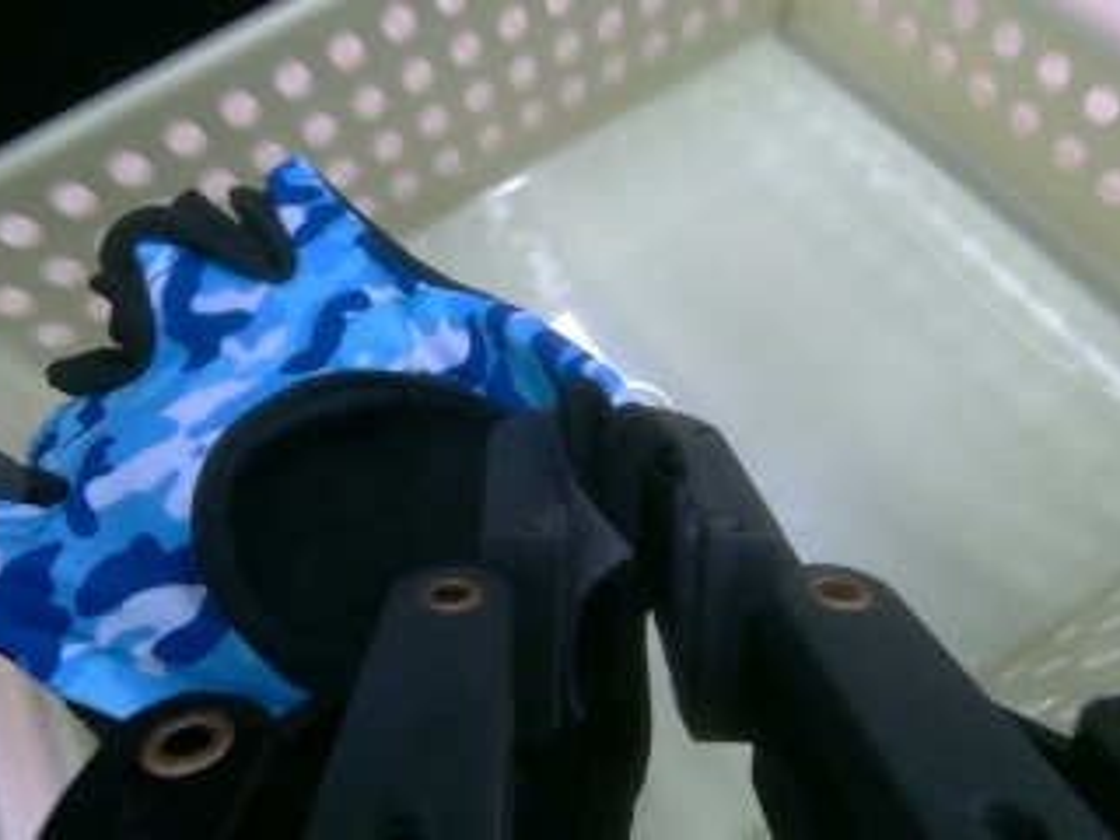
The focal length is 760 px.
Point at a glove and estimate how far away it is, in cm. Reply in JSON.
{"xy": [299, 341], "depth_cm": 10.0}
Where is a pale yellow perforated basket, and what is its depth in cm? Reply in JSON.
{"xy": [887, 218], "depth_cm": 22.4}
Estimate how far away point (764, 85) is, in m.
0.250
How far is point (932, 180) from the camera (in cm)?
22.6
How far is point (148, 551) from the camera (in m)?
0.085
